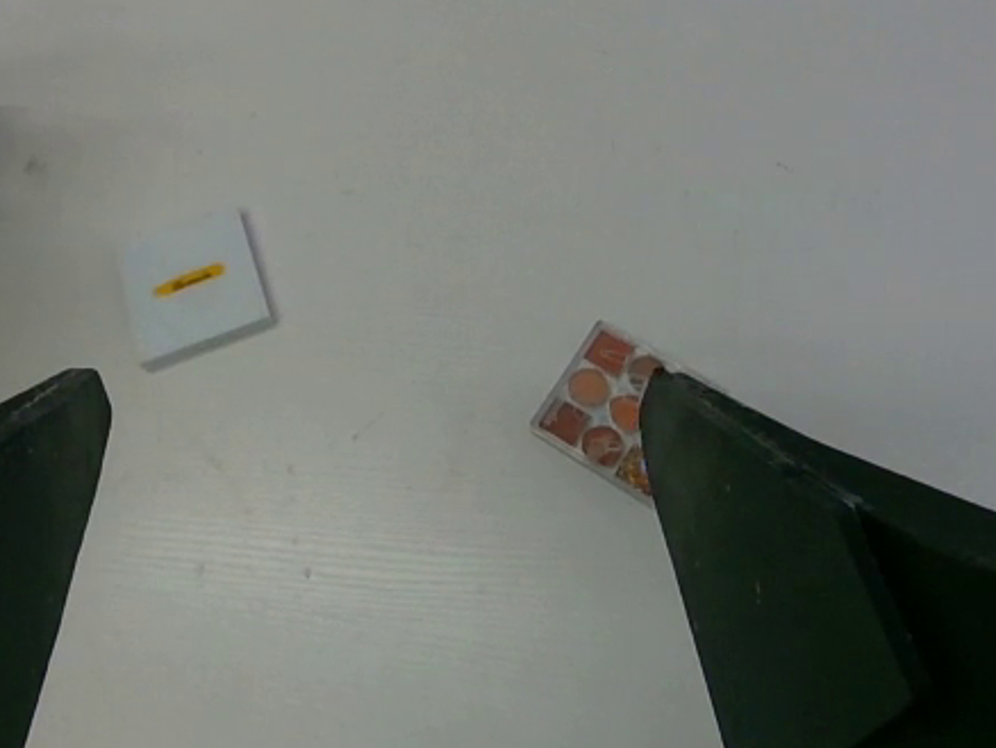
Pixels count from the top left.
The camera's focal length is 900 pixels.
Relative to the jaws, the side-to-side position of the palette is 10.2 cm to the right.
To be level with the palette, the gripper must still advance 14.0 cm.
